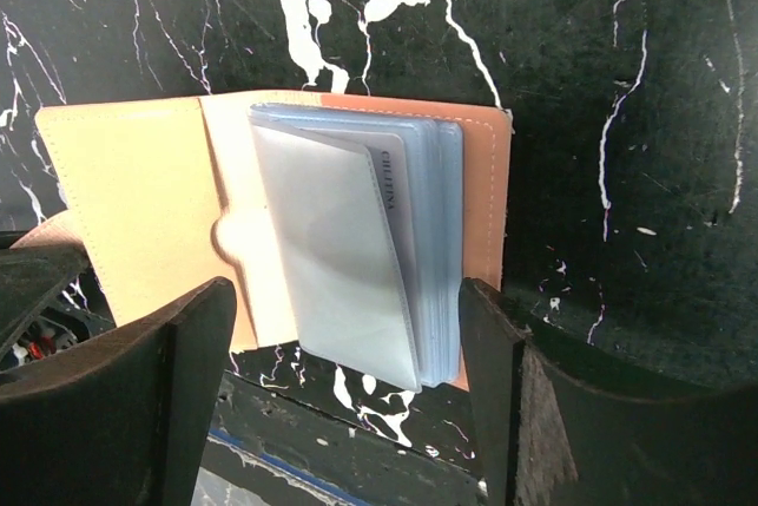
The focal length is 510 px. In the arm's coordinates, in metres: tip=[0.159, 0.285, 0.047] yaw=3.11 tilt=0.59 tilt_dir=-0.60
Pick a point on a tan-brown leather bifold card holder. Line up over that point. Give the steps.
Tan-brown leather bifold card holder: at (318, 196)
Where the gripper would land: (360, 270)
Offset right in the picture ≈ -0.015 m
Offset up in the picture ≈ 0.022 m
Picture right, in the arm's axes = (cos(yaw), sin(yaw)) = (cos(3.11), sin(3.11)) = (-1.000, 0.032)
Picture up, in the arm's axes = (-sin(yaw), cos(yaw)) = (-0.032, -1.000)
Move = offset right × picture right + offset up × picture up = -0.015 × (-1.000, 0.032) + 0.022 × (-0.032, -1.000) = (0.014, -0.022) m
New position = tip + move = (0.159, 0.285) + (0.014, -0.022) = (0.173, 0.263) m
Distance to move = √(0.014² + (-0.022)²) = 0.026 m
Lined up to begin with (within 0.02 m)? 0.026 ≥ 0.02, so no
